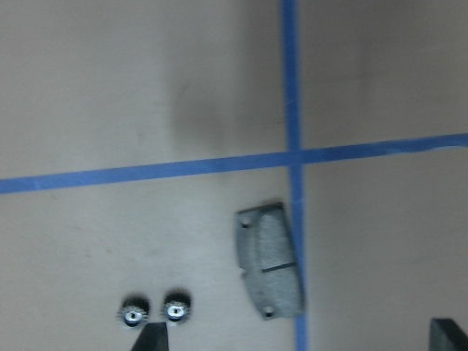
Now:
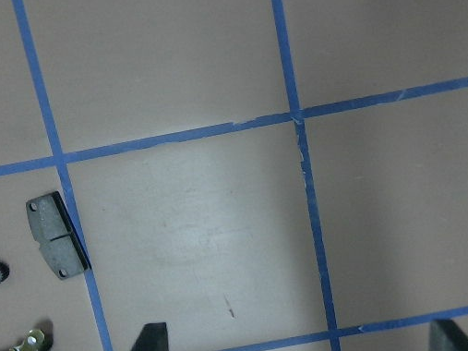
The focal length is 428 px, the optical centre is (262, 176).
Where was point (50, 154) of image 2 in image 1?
[283, 149]
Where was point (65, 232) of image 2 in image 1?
[289, 260]
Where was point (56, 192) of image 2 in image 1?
[281, 203]
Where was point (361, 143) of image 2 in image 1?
out of view
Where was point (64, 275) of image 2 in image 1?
[270, 314]
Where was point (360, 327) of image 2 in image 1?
out of view
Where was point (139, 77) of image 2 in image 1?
[436, 49]
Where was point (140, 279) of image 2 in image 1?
[369, 323]
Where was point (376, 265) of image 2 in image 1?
out of view
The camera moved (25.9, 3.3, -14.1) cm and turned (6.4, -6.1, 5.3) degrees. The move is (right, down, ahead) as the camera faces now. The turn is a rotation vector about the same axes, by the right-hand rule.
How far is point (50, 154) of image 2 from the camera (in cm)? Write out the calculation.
In image 1: (283, 149)
Lens distortion: small
Corrected for the turn = (283, 149) rotated by (-6.4, 6.1, -5.3) degrees = (329, 193)
Parallax in x = 329 - 50 = 279 px
Pixels from centre = 329 - 262 = 67 px
Depth = (focal length * move right - pixels from centre * move ahead) / parallax = (428 * 25.9 - 67 * (-14.1)) / 279 = (11085.2 - (-944.7)) / 279 = 12029.9 / 279 = 43.1 cm
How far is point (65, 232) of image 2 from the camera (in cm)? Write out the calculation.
In image 1: (289, 260)
Lens distortion: small
Corrected for the turn = (289, 260) rotated by (-6.4, 6.1, -5.3) degrees = (347, 307)
Parallax in x = 347 - 65 = 282 px
Pixels from centre = 347 - 262 = 85 px
Depth = (focal length * move right - pixels from centre * move ahead) / parallax = (428 * 25.9 - 85 * (-14.1)) / 282 = (11085.2 - (-1198.5)) / 282 = 12283.7 / 282 = 43.6 cm
